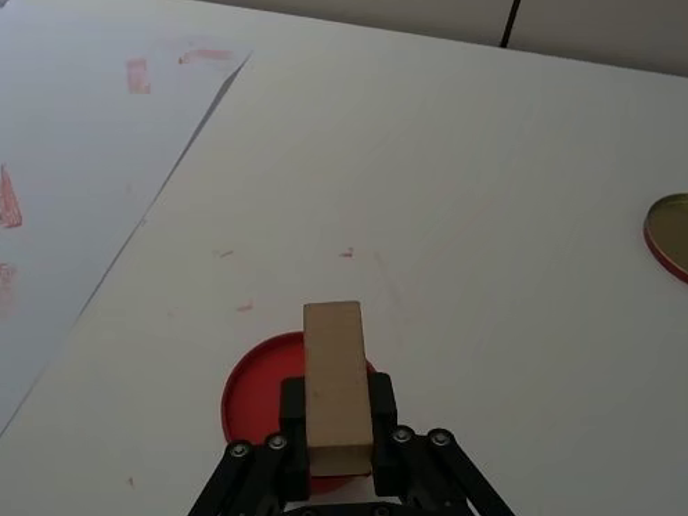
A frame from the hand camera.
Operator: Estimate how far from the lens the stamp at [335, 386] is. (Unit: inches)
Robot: 6.2 inches
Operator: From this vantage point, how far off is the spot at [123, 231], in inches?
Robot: 10.6 inches
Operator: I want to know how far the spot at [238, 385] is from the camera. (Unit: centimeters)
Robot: 21.3 centimeters
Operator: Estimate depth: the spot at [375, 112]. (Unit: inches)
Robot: 13.5 inches
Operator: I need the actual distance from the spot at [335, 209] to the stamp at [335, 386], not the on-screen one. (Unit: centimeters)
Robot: 14.6 centimeters
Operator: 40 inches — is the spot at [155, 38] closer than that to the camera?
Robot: yep
